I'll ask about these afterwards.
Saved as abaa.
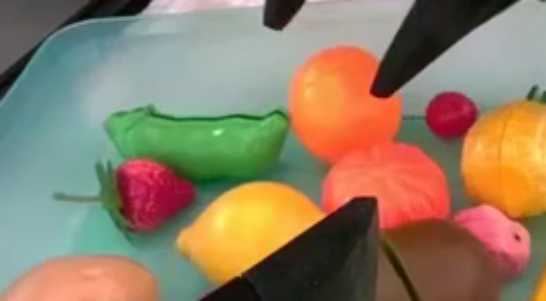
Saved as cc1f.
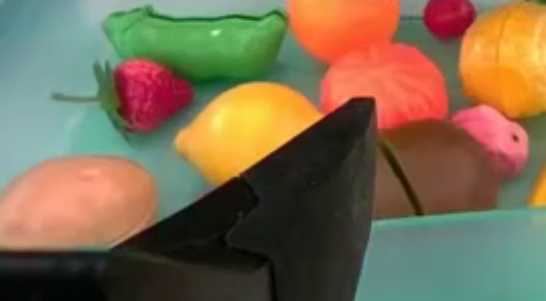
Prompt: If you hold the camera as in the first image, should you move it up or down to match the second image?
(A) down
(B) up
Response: A

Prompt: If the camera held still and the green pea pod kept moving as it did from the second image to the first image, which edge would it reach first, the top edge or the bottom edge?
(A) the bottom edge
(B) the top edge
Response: A

